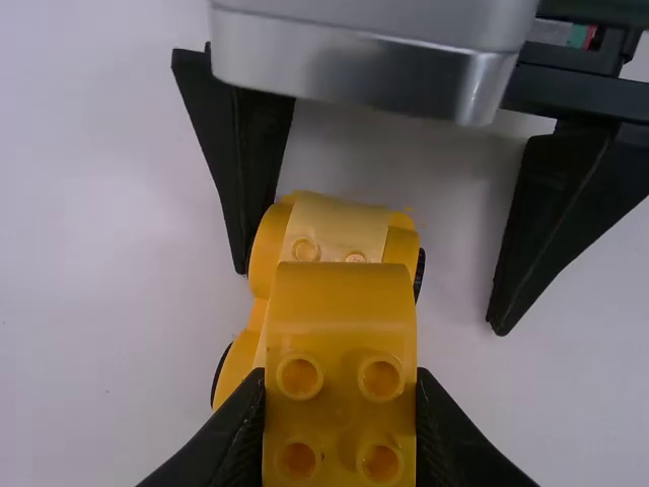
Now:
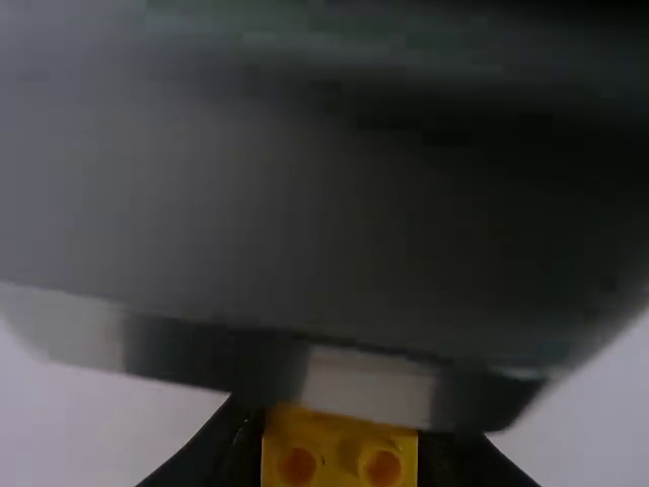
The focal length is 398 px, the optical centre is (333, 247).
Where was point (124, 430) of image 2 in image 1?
[146, 402]
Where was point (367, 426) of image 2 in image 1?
moved
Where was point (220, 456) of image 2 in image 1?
on the gripper
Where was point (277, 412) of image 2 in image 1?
on the gripper
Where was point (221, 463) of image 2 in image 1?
on the gripper
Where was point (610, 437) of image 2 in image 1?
[580, 403]
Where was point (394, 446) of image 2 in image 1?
moved
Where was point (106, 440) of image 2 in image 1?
[130, 412]
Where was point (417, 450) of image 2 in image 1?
on the gripper
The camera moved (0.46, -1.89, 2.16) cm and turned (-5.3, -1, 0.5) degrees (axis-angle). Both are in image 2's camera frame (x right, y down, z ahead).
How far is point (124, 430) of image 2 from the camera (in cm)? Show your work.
Same point in image 1: (146, 402)
Lens distortion: small
Corrected for the turn = (146, 402) rotated by (5.3, 1, -0.5) degrees = (161, 361)
Parallax in y = 361 − 430 = -69 px
Pixels from centre = 361 − 247 = 114 px
Depth = (focal length × move down − pixels from centre × move ahead) ÷ parallax = (398 × (-1.89) − 114 × 2.16) ÷ (-69) = (-752.22 − 246.24) ÷ (-69) = -998.46 ÷ (-69) = 14.5 cm
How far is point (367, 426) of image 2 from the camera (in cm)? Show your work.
Same point in image 1: it moved, so can't triangulate
Depth ≈ 8.3 cm
